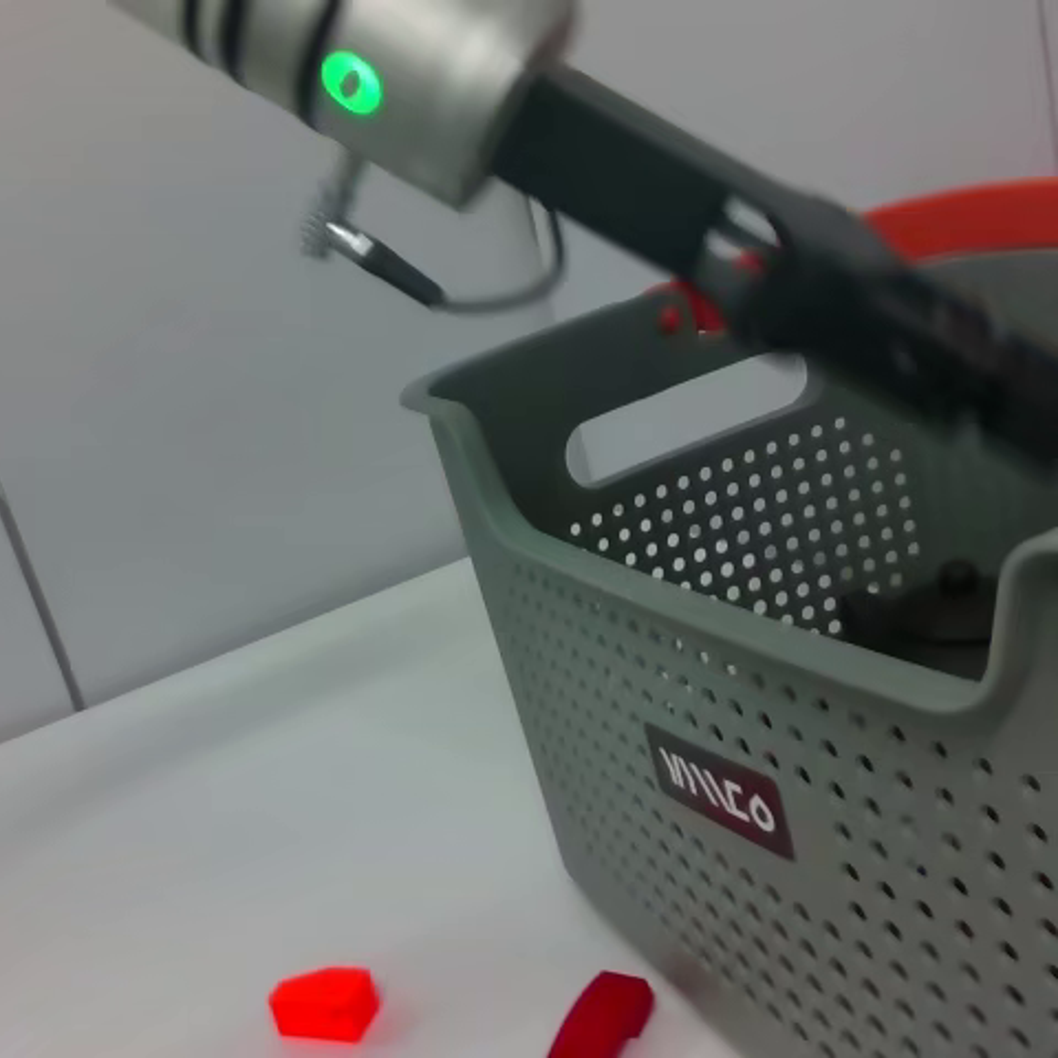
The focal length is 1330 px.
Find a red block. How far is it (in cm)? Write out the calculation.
Pixel: (325, 1003)
Edge pixels: (270, 1005), (378, 1005)
Size in the image = 378 - 270 = 108 px
True size ~ 3.8 cm
Depth = focal length * true size / size in the image = 1330 * 3.8 / 108 = 46.8 cm
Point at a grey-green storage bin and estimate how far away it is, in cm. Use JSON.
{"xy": [865, 909], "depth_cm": 30.0}
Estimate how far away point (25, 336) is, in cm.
80.5
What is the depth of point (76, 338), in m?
0.814
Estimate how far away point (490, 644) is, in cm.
74.5
